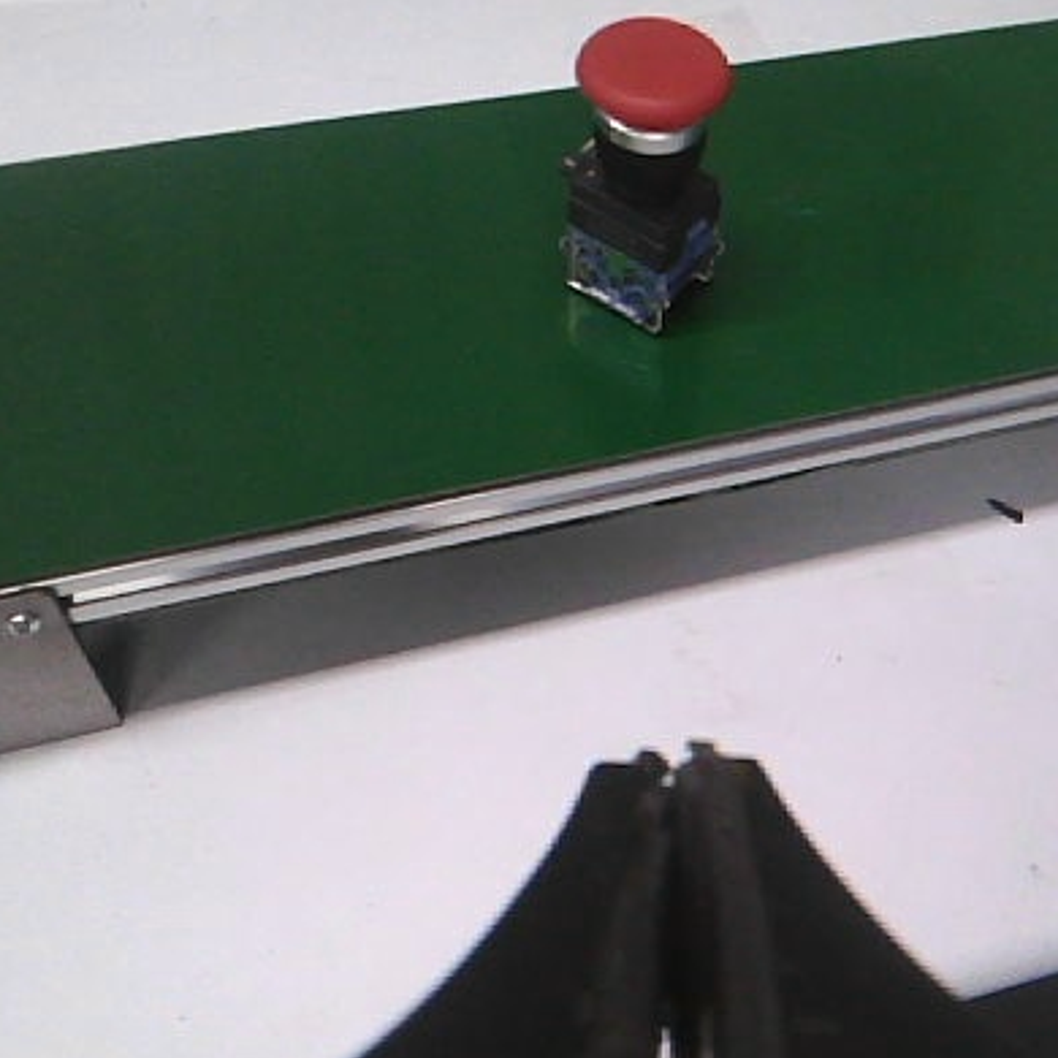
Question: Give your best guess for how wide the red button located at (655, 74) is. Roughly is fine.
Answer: 4 cm

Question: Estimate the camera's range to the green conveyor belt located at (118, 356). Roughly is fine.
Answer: 35 cm

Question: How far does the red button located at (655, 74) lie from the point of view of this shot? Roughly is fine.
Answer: 31 cm

